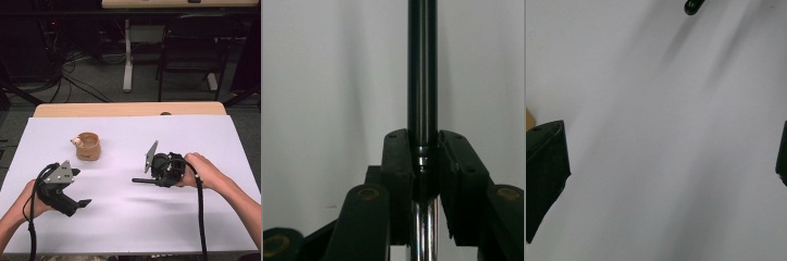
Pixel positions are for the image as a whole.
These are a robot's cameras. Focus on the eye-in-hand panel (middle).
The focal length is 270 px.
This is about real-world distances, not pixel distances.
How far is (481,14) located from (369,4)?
0.072 m

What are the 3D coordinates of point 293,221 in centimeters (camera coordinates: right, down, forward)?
(-6.2, 5.6, 16.5)

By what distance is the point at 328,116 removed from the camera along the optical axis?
0.166 metres

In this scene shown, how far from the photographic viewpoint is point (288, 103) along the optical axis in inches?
6.44

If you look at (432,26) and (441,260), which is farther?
(441,260)

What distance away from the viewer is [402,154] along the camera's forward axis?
82 millimetres

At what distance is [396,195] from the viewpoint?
72mm

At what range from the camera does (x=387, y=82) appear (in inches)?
6.65

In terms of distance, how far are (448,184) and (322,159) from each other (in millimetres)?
106

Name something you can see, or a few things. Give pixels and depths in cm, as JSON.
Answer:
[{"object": "pen", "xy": [422, 63], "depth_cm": 8.3}]

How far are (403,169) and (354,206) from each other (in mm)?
17

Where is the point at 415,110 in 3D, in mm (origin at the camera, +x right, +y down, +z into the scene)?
(7, -6, 85)

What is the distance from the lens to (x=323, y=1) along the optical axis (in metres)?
0.164

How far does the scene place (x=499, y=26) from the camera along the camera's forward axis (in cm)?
17.5

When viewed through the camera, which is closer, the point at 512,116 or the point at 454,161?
the point at 454,161

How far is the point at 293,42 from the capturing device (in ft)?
0.536

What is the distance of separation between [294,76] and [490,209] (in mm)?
139
